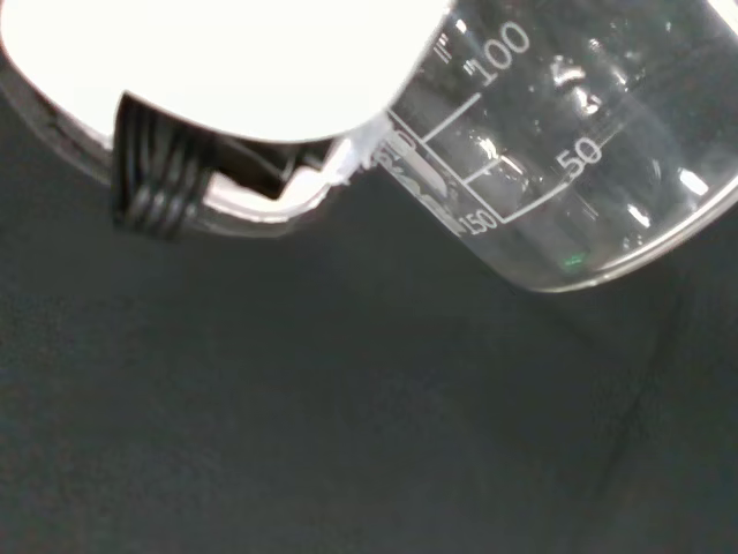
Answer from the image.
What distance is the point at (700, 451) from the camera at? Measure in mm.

379

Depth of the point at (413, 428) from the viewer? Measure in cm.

29.5

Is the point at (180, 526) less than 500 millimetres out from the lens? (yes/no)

Yes

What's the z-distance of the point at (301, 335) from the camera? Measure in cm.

26.9

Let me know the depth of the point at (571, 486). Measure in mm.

338

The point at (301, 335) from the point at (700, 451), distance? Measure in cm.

24.1

